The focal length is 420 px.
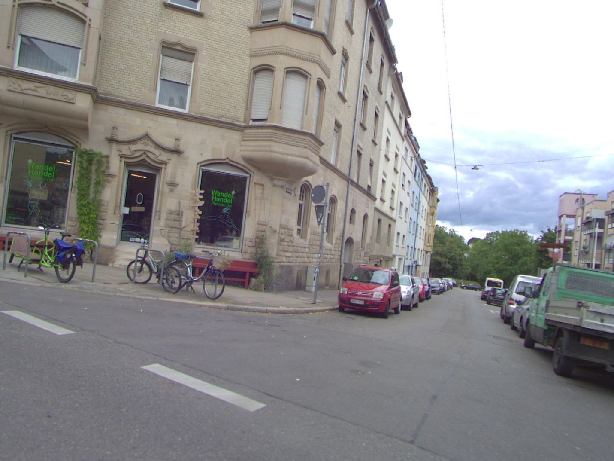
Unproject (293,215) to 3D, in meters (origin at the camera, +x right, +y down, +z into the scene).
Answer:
(-0.53, -0.58, 16.41)

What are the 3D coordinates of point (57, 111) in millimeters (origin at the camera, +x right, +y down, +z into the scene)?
(-7283, -3347, 11907)

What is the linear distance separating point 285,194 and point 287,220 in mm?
991

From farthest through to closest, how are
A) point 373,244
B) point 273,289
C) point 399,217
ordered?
point 399,217
point 373,244
point 273,289

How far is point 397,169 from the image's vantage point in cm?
3852

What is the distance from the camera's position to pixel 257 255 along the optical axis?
15.0 m

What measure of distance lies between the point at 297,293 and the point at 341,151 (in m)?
8.53

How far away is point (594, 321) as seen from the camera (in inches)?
281

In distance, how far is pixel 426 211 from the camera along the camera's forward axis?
223ft

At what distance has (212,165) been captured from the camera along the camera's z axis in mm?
14589

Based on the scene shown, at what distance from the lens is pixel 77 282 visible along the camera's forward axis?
9.07m

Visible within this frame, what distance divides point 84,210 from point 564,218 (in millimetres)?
51940

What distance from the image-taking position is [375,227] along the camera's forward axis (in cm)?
3148

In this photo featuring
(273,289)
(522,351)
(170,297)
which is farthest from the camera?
(273,289)

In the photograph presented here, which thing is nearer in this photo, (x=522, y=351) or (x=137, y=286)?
(x=137, y=286)

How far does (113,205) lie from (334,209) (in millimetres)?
11509

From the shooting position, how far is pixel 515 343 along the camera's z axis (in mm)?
11890

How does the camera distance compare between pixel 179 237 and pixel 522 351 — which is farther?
pixel 179 237

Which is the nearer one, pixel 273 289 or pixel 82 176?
pixel 82 176

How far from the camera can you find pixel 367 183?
90.9ft

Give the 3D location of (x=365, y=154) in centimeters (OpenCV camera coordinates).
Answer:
(360, -455, 2648)

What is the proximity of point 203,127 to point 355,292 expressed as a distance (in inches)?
289

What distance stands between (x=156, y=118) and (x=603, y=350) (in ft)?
42.5
